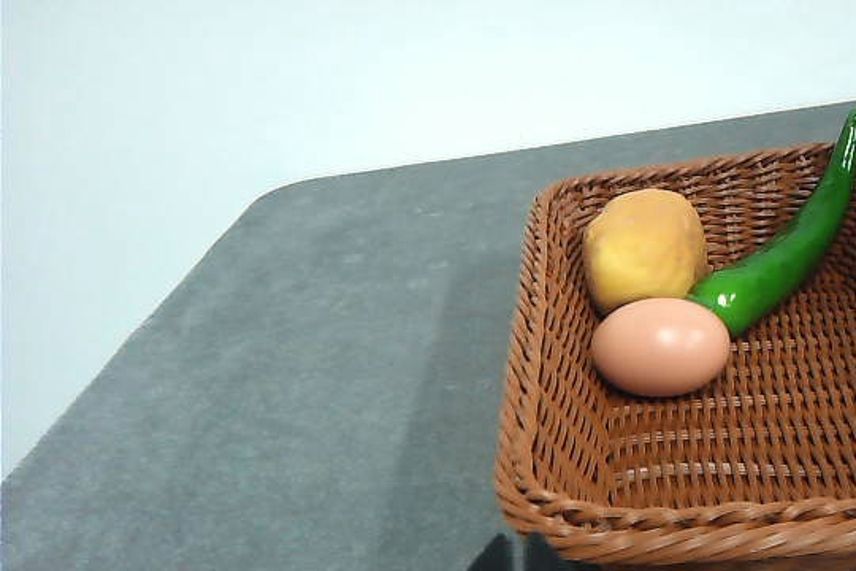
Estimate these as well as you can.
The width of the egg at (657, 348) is 5.9 cm.
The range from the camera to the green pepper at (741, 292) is 34.0 cm.
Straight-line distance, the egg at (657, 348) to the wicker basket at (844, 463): 8.5 cm.
